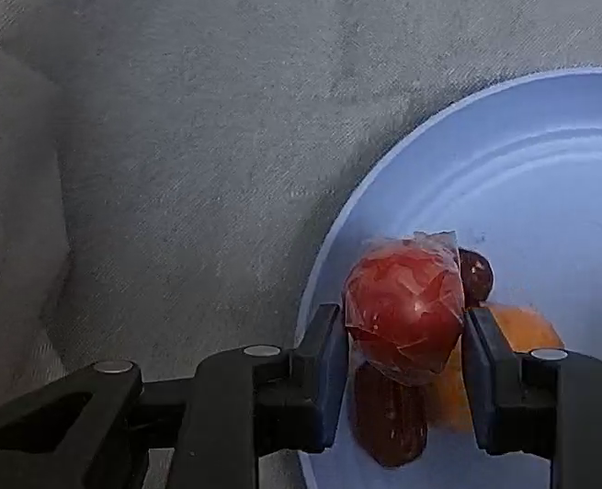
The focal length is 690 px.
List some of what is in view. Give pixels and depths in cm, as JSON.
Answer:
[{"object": "blue plate", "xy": [595, 177], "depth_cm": 21.0}, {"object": "red plastic-wrapped fruit", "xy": [403, 311], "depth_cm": 13.9}]

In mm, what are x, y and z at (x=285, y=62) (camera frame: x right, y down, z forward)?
(-7, -67, 246)

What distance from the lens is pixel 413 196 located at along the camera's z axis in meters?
0.208

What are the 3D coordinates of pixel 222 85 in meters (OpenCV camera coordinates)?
(-0.029, -0.057, 0.246)

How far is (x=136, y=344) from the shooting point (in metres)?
0.221

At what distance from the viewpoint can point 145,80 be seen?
250 mm

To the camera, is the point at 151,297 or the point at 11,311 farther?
the point at 151,297

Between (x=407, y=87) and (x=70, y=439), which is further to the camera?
(x=407, y=87)

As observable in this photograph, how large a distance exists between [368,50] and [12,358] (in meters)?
0.162

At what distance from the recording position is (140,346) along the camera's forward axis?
0.724ft

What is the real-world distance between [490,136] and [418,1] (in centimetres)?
7.2

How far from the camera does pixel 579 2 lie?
0.240 meters

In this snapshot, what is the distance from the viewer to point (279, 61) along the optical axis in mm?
247

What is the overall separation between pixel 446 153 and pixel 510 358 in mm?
112

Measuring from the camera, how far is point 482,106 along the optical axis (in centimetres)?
20.5

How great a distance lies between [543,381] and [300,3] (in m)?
0.196

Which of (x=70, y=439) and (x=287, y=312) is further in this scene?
(x=287, y=312)

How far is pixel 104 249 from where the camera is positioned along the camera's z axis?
0.233 m
